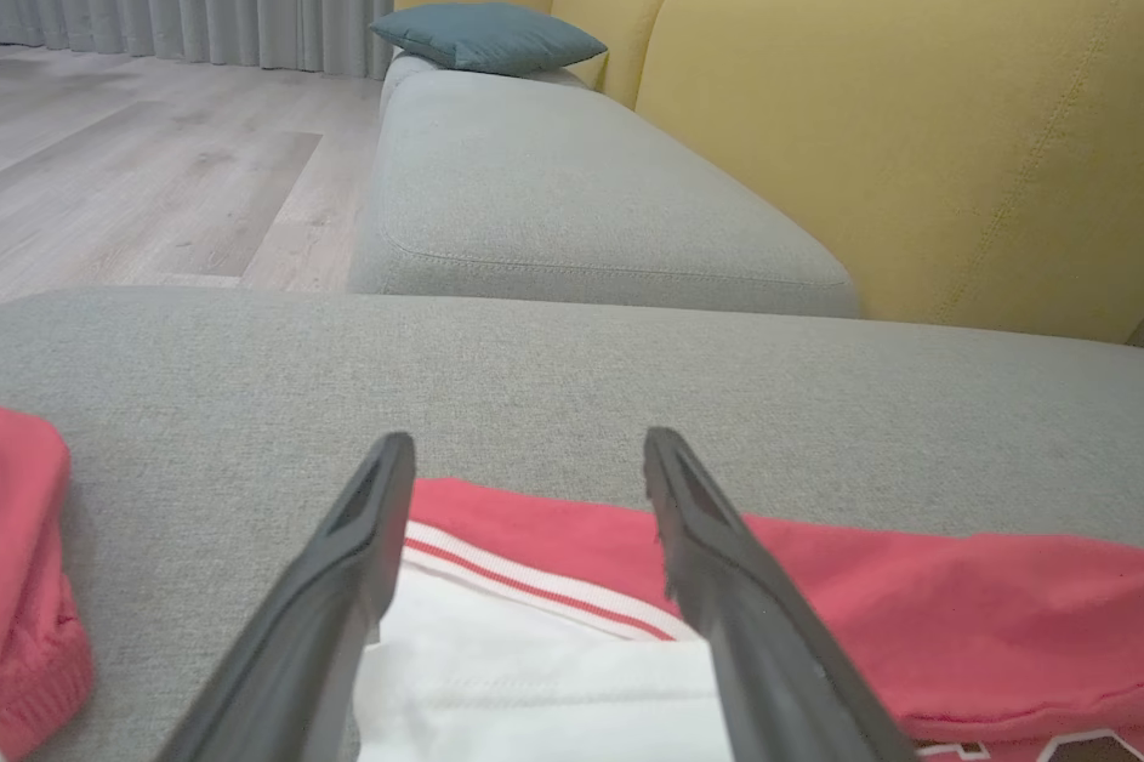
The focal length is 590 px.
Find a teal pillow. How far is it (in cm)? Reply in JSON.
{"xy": [495, 39], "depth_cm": 146.5}
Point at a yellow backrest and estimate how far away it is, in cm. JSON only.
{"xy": [991, 112], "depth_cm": 56.3}
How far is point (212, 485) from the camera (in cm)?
23.1
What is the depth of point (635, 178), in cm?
74.3
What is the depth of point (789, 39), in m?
0.885
